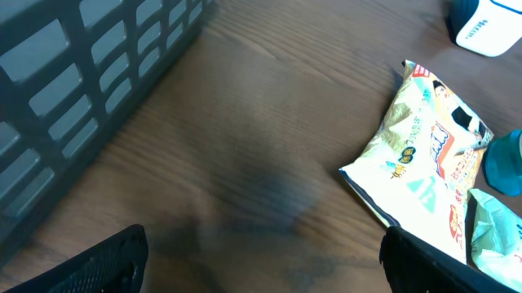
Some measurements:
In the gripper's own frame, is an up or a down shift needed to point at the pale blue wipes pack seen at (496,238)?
down
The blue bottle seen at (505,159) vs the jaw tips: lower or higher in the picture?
higher
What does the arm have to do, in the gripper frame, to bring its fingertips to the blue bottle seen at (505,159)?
0.252 m right, 0.059 m down and 0.169 m forward
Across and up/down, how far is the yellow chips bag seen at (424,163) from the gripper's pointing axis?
0.130 m right and 0.032 m down
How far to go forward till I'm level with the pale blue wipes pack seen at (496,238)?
0.090 m
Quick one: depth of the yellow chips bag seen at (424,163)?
0.210 m
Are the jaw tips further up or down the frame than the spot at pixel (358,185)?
down
